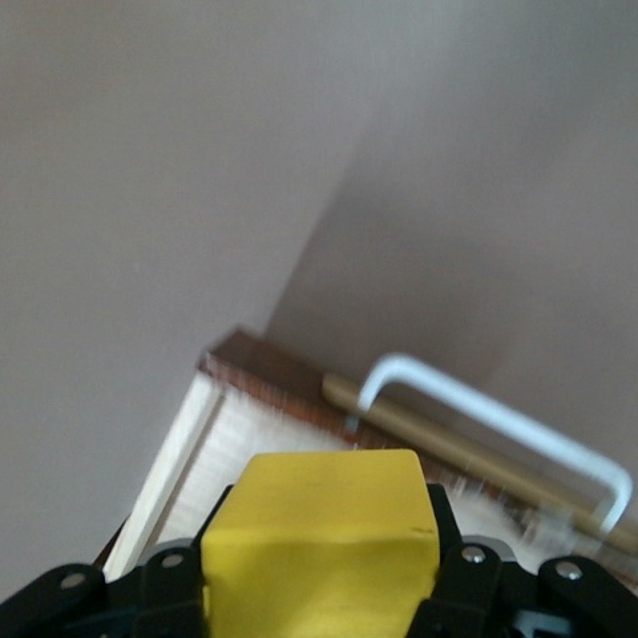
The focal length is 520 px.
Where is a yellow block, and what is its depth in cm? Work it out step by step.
Pixel: (319, 545)
Endpoints: (202, 544), (437, 544)
Apparent size = 437 - 202 = 235 px
Real size ≈ 4.9 cm
Distance = focal length * real size / apparent size = 520 * 4.9 / 235 = 10.8 cm
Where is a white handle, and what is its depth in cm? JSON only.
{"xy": [402, 368], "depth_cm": 27.4}
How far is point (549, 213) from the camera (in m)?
0.39
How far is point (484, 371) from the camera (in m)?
0.42
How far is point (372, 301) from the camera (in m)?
0.41
